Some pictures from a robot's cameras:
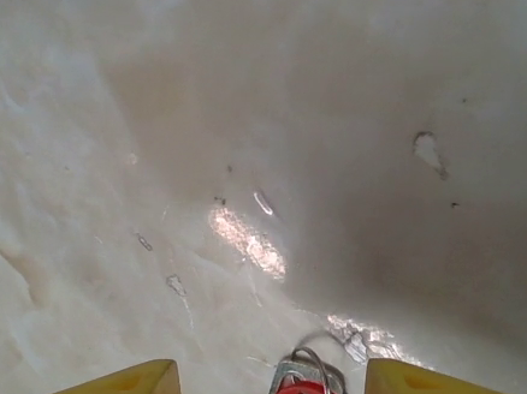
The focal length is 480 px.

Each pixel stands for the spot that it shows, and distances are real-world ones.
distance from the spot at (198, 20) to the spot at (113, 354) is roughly 11 cm
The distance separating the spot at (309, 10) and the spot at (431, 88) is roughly 3 cm.
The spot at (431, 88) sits 11 cm from the camera.
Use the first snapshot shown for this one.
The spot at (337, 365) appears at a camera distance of 13 cm.
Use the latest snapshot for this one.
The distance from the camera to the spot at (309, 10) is 11 cm.
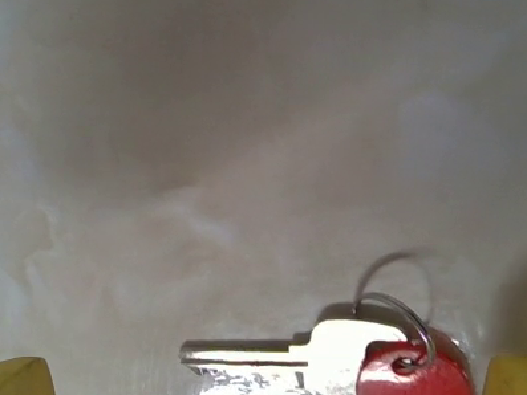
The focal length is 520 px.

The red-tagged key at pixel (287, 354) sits 12 cm from the camera.
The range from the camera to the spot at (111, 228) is 12 cm.
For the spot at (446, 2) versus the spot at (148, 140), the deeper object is the spot at (148, 140).
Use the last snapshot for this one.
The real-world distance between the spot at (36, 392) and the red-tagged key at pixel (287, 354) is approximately 5 cm.
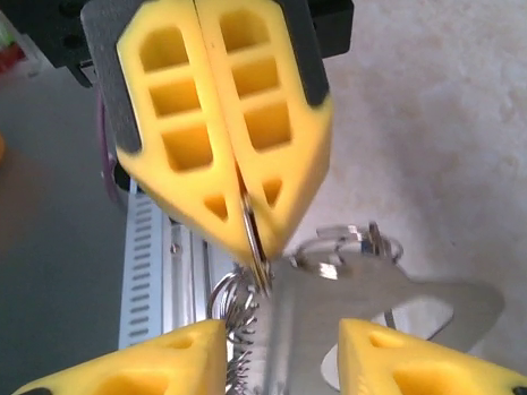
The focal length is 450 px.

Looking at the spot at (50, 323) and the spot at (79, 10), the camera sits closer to the spot at (79, 10).
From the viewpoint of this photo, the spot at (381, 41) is 56 cm away.
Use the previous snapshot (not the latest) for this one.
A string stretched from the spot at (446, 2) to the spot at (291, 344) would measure 8 cm.
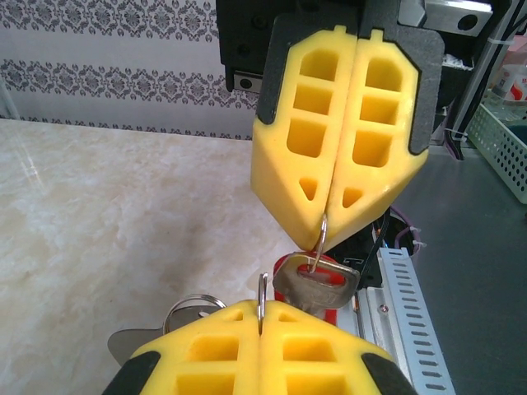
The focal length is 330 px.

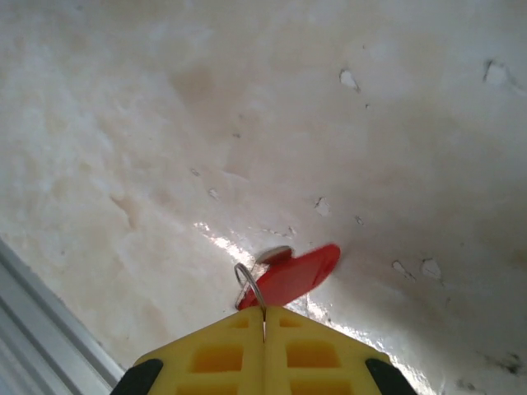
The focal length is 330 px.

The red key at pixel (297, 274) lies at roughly 12 cm from the camera.
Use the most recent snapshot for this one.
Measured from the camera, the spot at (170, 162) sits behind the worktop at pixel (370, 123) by 4 cm.
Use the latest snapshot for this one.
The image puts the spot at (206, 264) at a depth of 16 cm.
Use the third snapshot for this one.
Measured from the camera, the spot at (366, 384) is 7 cm away.
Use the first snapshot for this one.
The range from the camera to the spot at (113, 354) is 15 cm.
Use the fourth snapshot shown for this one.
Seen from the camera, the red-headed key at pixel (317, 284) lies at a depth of 9 cm.
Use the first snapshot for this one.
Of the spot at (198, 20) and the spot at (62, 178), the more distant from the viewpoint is the spot at (62, 178).
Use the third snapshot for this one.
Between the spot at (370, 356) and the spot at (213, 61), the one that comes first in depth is the spot at (370, 356).
